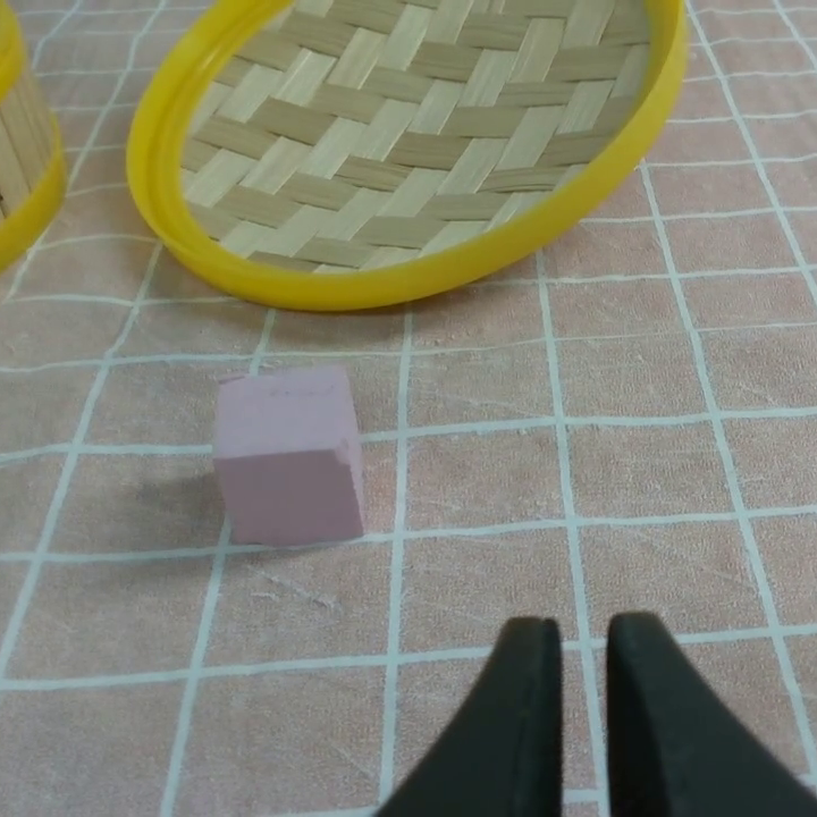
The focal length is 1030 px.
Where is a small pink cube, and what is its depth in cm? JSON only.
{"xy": [286, 429], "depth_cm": 26.5}
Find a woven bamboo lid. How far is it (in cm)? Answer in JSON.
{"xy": [403, 117], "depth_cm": 42.3}
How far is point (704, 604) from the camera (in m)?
0.262
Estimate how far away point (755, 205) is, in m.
0.404
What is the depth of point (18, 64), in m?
0.389
